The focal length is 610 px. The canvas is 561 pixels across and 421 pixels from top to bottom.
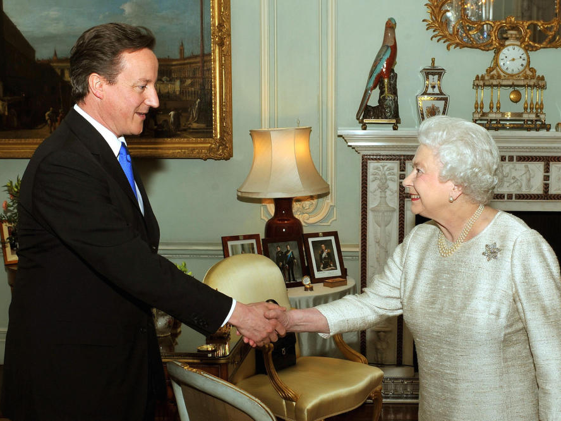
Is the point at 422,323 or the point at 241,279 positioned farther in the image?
the point at 241,279

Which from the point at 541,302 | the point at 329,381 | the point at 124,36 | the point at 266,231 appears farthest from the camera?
the point at 266,231

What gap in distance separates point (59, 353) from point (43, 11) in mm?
3194

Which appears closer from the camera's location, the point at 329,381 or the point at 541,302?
the point at 541,302

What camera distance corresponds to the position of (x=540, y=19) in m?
3.97

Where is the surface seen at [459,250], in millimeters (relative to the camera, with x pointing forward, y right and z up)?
(1859, 551, -123)

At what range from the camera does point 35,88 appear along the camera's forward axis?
4298 mm

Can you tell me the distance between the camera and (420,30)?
4.07 metres

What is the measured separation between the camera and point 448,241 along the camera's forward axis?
1928 millimetres

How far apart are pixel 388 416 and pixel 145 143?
2.42 m

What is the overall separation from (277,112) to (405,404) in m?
2.14

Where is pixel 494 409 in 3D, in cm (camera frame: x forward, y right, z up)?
(178, 63, -58)

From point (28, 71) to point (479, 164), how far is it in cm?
353

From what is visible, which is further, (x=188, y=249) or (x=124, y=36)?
(x=188, y=249)

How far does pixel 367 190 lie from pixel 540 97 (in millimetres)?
1312

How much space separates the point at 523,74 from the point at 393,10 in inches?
37.9

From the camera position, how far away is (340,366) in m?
3.15

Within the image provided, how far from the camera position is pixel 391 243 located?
4043 mm

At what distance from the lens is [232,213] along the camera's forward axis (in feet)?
14.3

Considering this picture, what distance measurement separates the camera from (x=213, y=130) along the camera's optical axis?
422 centimetres

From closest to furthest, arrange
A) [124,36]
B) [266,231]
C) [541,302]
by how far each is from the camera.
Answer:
[541,302] → [124,36] → [266,231]

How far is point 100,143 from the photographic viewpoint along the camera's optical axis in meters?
1.90

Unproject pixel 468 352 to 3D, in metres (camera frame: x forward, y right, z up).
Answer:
(1.78, 0.55, -0.42)
